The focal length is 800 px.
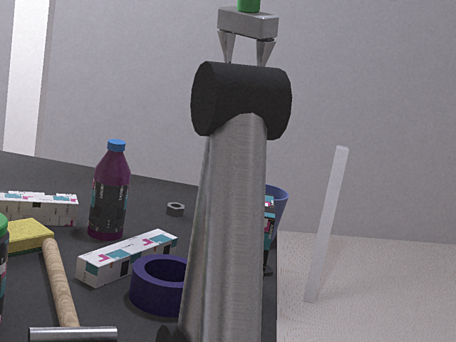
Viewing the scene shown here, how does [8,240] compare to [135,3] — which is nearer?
[8,240]

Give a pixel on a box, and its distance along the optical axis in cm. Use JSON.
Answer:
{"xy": [122, 257], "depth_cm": 121.6}

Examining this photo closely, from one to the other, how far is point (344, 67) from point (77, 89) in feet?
4.19

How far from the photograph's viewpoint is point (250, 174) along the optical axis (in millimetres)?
742

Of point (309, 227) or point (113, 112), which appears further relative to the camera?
point (309, 227)

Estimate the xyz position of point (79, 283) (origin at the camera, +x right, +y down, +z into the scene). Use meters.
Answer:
(-0.222, 0.169, 1.190)

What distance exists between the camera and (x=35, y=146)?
8.396 feet

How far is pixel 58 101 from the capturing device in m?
3.64

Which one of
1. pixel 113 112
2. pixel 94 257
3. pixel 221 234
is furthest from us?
pixel 113 112

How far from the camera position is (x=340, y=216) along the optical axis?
162.37 inches

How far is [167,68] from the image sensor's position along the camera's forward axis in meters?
3.68

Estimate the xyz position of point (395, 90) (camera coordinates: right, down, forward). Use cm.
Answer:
(82.8, -40.1, 394.5)

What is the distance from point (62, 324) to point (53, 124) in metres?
2.73

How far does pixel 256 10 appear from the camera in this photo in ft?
5.07

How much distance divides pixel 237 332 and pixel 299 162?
10.851 ft

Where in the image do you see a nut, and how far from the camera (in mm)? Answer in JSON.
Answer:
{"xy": [175, 209], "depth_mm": 1500}

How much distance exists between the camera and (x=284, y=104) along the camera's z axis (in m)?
0.77

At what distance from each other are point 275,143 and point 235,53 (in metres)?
0.50

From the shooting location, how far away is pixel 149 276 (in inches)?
45.04
